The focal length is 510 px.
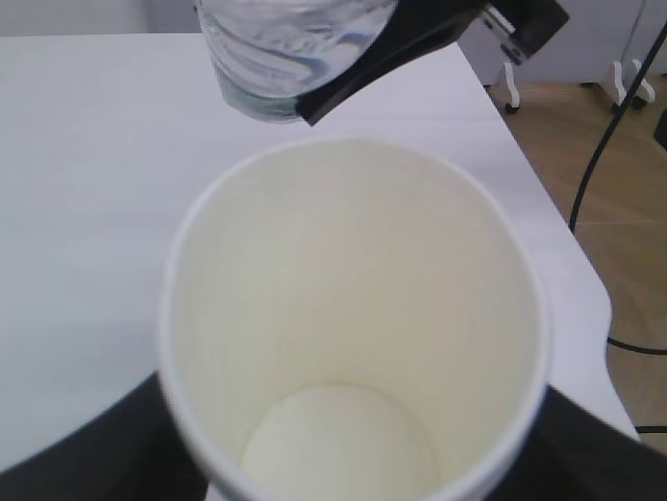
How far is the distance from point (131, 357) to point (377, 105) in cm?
27.9

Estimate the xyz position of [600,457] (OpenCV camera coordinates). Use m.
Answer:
(0.036, 0.030, 0.070)

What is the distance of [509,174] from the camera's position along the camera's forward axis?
35.6 centimetres

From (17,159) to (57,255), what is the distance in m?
0.116

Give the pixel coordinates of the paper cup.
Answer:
(354, 324)

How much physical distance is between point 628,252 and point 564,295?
112.3 centimetres

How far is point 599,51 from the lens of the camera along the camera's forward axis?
1.648 metres

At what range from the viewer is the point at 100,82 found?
0.448 meters

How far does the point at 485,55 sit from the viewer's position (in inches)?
62.81

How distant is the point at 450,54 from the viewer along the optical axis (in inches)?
19.73

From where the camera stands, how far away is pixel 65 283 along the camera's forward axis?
0.275 m

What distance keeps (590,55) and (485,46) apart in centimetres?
36.7

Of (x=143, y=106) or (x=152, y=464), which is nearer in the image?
(x=152, y=464)

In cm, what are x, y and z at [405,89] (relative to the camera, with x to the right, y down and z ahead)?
(6.3, -12.5, 44.6)

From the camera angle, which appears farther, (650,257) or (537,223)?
(650,257)

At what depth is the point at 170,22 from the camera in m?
1.138

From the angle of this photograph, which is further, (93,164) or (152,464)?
(93,164)

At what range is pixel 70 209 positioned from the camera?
1.052ft
